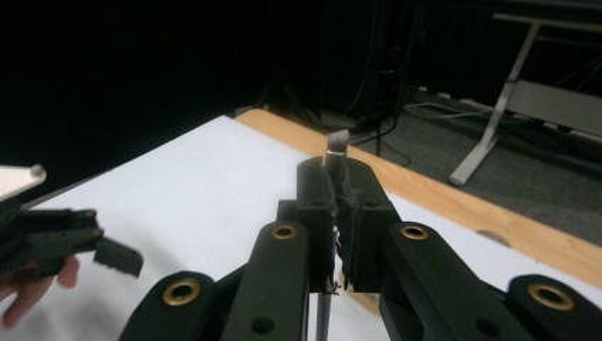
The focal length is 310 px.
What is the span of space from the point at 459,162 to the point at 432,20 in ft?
3.179

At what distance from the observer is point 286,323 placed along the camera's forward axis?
4.9 centimetres

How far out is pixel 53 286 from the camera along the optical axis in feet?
1.177

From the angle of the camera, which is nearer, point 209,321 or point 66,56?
point 209,321

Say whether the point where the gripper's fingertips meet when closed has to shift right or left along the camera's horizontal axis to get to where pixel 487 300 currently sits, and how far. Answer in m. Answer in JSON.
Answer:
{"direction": "right", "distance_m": 0.024}

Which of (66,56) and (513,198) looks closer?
(66,56)

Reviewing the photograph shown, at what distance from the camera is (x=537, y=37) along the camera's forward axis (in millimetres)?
1294

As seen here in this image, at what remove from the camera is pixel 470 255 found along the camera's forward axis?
389 millimetres

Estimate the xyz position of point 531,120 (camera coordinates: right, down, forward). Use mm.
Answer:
(1372, -297, 1816)

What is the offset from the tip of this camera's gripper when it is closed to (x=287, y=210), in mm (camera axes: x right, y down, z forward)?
(-13, 5, -23)

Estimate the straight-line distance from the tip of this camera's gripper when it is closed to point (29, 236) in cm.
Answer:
24.0

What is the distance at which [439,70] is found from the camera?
6.790ft

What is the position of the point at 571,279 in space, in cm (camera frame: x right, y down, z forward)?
(31.9, 12.9, 36.1)

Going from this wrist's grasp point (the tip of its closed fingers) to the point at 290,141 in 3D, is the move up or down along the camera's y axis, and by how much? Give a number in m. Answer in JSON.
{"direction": "up", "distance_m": 0.065}

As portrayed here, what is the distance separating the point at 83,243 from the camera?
24.7 centimetres

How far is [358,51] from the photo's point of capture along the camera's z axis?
1543 millimetres

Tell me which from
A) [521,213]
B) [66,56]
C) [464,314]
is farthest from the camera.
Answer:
[521,213]

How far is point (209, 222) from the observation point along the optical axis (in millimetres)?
435

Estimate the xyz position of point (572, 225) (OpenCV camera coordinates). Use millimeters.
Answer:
(1111, 225, 1250)

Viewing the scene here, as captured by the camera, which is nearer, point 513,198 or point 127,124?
point 127,124

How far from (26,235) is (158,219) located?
0.216 metres

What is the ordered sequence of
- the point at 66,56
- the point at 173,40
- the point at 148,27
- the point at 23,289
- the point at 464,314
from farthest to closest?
the point at 173,40 > the point at 148,27 > the point at 66,56 > the point at 23,289 > the point at 464,314

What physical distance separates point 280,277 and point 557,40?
1.729 metres

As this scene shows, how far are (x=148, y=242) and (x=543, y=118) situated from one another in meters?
1.684

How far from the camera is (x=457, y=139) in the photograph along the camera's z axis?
5.684 feet

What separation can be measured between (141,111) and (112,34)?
0.278 m

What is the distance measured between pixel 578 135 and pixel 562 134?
8.1 cm
